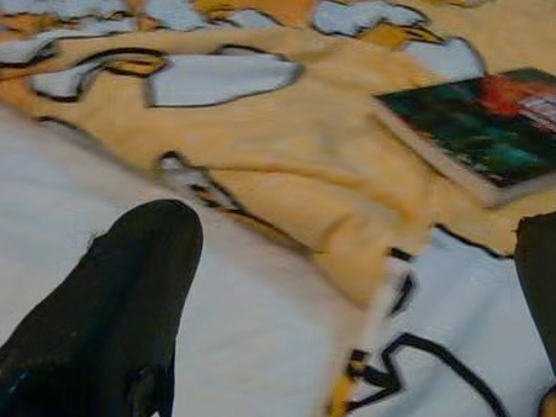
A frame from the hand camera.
How far into the scene is pixel (514, 154), counting from the camera? Tell me briefly.
Its depth is about 33.5 centimeters.
Would you say pixel (471, 0) is behind the book at pixel (511, 127), depth-wise, from the camera's view?
yep
How far is pixel (476, 386) from where the picture was taken? Tell me briefly.
Close to 23.3 centimeters.
How much distance separates the camera from pixel (242, 354)? Tell me briefly.
Its depth is about 29.1 centimeters.
From where the camera sits, does pixel (427, 275) lie nearer than pixel (125, 49)?
yep
